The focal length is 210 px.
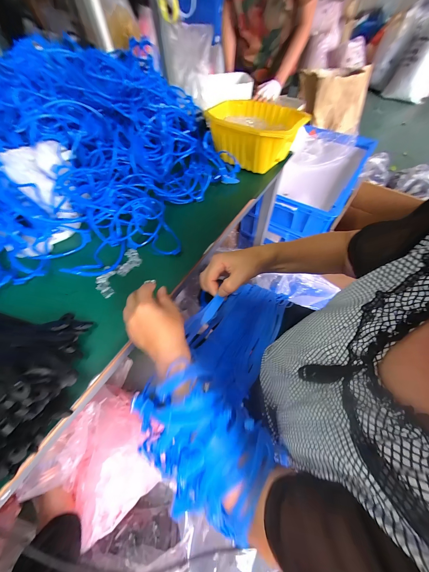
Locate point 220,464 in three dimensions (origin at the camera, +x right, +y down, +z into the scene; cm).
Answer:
(0.7, 19.6, 22.6)

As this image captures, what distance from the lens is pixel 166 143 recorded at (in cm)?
54.1

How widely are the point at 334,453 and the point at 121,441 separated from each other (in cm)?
67.0

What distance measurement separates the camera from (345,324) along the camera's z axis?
26.7 centimetres

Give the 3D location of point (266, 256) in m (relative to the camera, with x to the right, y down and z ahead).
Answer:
(0.082, -0.046, 0.325)

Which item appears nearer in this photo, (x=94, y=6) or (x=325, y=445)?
(x=325, y=445)

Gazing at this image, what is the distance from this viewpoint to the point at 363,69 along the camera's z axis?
47.72 inches

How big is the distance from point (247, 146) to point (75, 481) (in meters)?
1.023

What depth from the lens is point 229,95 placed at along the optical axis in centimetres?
102.9

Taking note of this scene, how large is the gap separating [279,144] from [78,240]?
0.543 m

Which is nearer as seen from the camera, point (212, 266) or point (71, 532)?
point (212, 266)

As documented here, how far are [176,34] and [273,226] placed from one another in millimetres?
768

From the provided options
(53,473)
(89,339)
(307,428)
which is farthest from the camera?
(53,473)

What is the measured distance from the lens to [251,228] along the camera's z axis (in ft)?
3.472

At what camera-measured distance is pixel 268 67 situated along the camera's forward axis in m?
1.197

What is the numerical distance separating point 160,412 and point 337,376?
21.3cm

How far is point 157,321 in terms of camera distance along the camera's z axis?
0.273 metres

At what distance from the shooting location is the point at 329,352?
0.894 feet

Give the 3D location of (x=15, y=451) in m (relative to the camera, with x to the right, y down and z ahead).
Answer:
(-0.252, 0.210, 0.262)

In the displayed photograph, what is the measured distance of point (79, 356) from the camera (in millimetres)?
329

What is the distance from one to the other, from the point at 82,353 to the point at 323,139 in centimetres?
138.8

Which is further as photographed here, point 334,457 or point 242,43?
point 242,43

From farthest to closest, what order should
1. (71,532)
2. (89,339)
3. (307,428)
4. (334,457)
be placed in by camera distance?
(71,532)
(89,339)
(307,428)
(334,457)
